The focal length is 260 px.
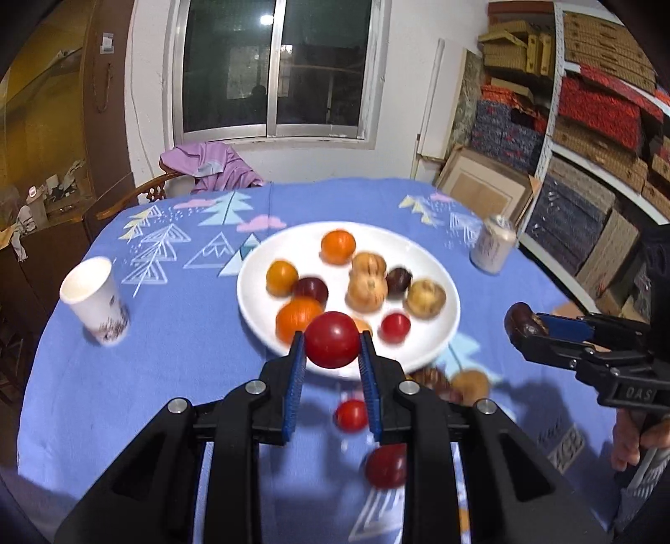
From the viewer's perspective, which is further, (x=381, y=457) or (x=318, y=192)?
(x=318, y=192)

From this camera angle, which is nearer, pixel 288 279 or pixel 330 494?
pixel 330 494

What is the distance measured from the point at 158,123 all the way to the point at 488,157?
177.8 centimetres

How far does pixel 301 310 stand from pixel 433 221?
40.4 centimetres

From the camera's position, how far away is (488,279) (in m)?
0.375

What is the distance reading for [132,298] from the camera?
0.893ft

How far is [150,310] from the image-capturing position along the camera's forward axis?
26.2cm

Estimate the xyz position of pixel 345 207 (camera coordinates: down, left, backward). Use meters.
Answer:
(-0.140, -0.029, -0.515)

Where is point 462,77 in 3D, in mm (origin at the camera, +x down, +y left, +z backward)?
(-1224, -804, -1076)

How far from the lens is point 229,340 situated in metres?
0.248

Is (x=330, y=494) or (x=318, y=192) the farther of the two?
(x=318, y=192)

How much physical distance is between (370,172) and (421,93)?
608mm

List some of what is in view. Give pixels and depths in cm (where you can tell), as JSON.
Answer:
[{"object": "red fruit", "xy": [332, 340], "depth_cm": 10.8}, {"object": "plate", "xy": [251, 301], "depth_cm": 26.0}, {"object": "orange fruit", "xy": [362, 325]}]

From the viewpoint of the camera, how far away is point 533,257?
1.045 meters

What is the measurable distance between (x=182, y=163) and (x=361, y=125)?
40.39 inches

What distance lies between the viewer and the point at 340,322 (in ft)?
0.374

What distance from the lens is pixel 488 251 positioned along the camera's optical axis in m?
0.369

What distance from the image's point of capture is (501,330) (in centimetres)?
28.6
